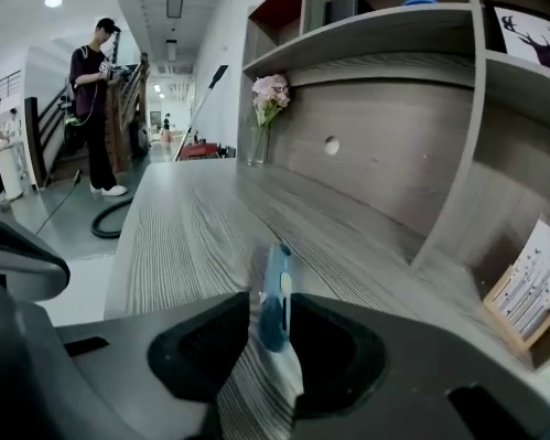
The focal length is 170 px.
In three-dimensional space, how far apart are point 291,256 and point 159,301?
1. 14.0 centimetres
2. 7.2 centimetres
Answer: 1
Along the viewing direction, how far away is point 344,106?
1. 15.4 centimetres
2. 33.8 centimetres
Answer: 2
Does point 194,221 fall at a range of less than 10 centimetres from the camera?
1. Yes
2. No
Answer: 2
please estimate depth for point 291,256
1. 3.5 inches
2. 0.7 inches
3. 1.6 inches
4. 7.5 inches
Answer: 4
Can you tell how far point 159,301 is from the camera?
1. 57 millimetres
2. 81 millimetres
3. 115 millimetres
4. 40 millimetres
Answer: 3
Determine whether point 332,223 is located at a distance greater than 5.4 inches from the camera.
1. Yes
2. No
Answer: 1
